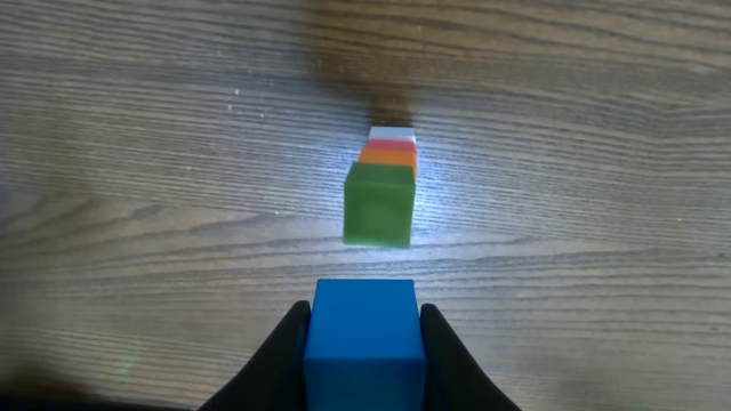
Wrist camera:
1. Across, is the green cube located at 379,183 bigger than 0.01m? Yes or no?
yes
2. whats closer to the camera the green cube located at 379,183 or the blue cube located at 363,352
blue cube
